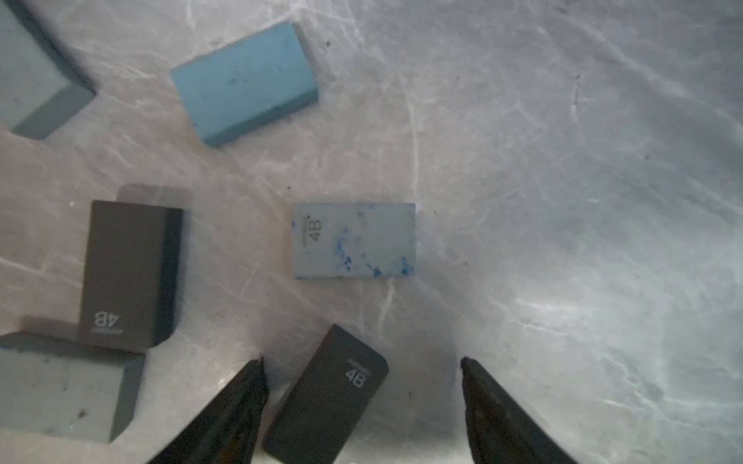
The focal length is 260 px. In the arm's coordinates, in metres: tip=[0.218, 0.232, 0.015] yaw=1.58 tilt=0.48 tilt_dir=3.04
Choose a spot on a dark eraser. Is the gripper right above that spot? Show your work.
Dark eraser: pixel (326, 397)
Going straight down, the gripper lands at: (364, 375)
Offset right in the image ≈ -0.014 m
Offset up in the image ≈ -0.006 m
Image right, in the arm's axes = (cos(yaw), sin(yaw)) = (cos(1.58), sin(1.58)) = (-0.009, 1.000)
Image up, in the arm's axes = (-sin(yaw), cos(yaw)) = (-1.000, -0.009)
Move = offset right × image right + offset up × image up = -0.014 × (-0.009, 1.000) + (-0.006) × (-1.000, -0.009) = (0.006, -0.014) m
Goal = tip + move = (0.218, 0.232) + (0.006, -0.014) = (0.224, 0.218) m
Length of the move = √(0.006² + (-0.014)²) = 0.015 m
Lined up (within 0.02 m)? 0.015 < 0.02, so yes
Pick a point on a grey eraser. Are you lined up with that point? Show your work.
Grey eraser: pixel (60, 393)
Going straight down, the gripper lands at: (364, 375)
Offset right in the image ≈ -0.099 m
Offset up in the image ≈ -0.001 m
Image right, in the arm's axes = (cos(yaw), sin(yaw)) = (cos(1.58), sin(1.58)) = (-0.009, 1.000)
Image up, in the arm's axes = (-sin(yaw), cos(yaw)) = (-1.000, -0.009)
Move = offset right × image right + offset up × image up = -0.099 × (-0.009, 1.000) + (-0.001) × (-1.000, -0.009) = (0.002, -0.099) m
Goal = tip + move = (0.218, 0.232) + (0.002, -0.099) = (0.220, 0.133) m
Length of the move = √(0.002² + (-0.099)²) = 0.099 m
Lined up (within 0.02 m)? 0.099 ≥ 0.02, so no
